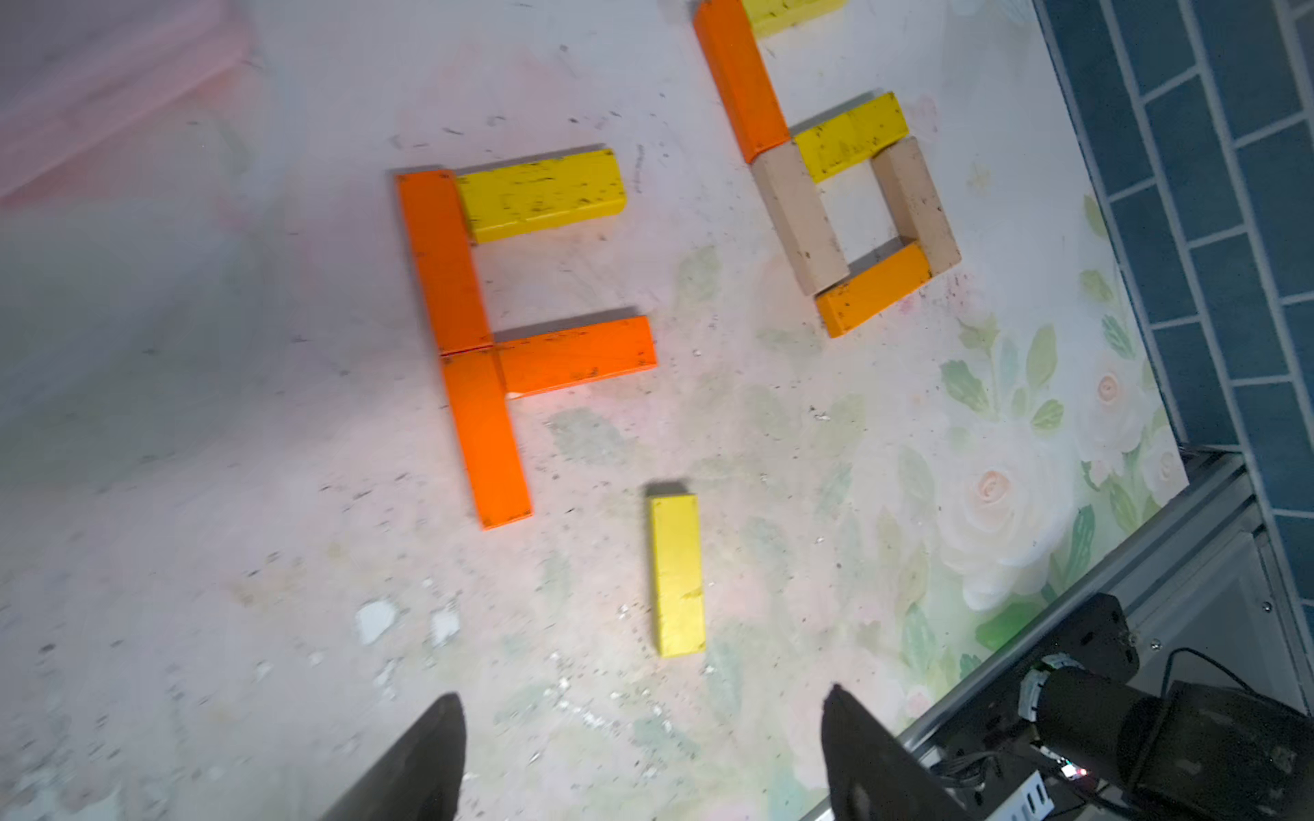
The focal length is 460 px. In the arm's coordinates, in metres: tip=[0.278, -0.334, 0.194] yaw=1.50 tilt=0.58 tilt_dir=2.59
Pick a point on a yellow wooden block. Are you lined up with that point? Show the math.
Yellow wooden block: at (677, 549)
Where the gripper would land: (553, 544)
Error right in the picture ≈ 0.071 m
Error up in the picture ≈ -0.004 m
Picture right, in the arm's axes = (cos(yaw), sin(yaw)) = (cos(1.50), sin(1.50)) = (0.071, 0.997)
Picture up, in the arm's axes = (-sin(yaw), cos(yaw)) = (-0.997, 0.071)
Move = error right × picture right + error up × picture up = 0.071 × (0.071, 0.997) + (-0.004) × (-0.997, 0.071) = (0.009, 0.071) m
Goal = tip + move = (0.278, -0.334) + (0.009, 0.071) = (0.287, -0.263) m
Length of the move = √(0.009² + 0.071²) = 0.072 m
Lined up (within 0.02 m)? 0.072 ≥ 0.02, so no
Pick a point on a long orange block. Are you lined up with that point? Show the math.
Long orange block: at (746, 70)
Where the gripper would land: (553, 544)
Error right in the picture ≈ 0.115 m
Error up in the picture ≈ 0.271 m
Picture right, in the arm's axes = (cos(yaw), sin(yaw)) = (cos(1.50), sin(1.50)) = (0.071, 0.997)
Picture up, in the arm's axes = (-sin(yaw), cos(yaw)) = (-0.997, 0.071)
Move = error right × picture right + error up × picture up = 0.115 × (0.071, 0.997) + 0.271 × (-0.997, 0.071) = (-0.262, 0.134) m
Goal = tip + move = (0.278, -0.334) + (-0.262, 0.134) = (0.016, -0.200) m
Length of the move = √((-0.262)² + 0.134²) = 0.294 m
Lined up (within 0.02 m)? 0.294 ≥ 0.02, so no
